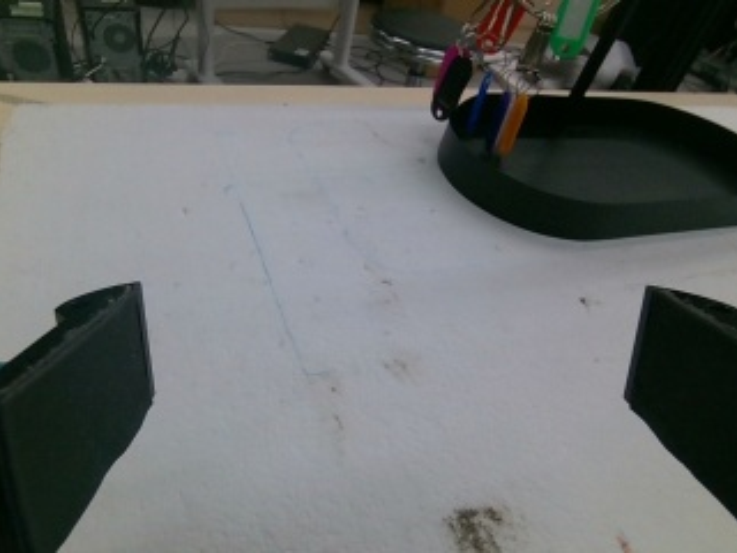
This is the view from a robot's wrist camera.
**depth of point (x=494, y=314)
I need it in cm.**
26.7 cm

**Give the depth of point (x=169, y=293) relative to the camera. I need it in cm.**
23.2 cm

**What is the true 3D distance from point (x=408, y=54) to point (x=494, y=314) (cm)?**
114.1 cm

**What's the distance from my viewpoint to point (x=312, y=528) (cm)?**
16.9 cm

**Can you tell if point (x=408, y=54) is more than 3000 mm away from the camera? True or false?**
false

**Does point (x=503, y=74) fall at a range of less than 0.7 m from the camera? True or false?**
true

